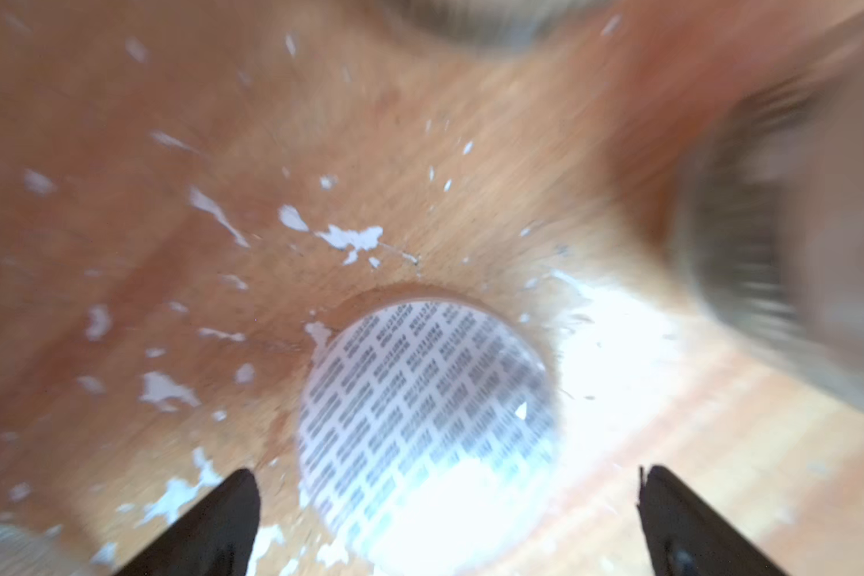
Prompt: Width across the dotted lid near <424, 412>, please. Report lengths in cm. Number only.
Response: 8.6

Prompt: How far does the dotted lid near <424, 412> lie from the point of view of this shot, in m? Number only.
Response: 0.123

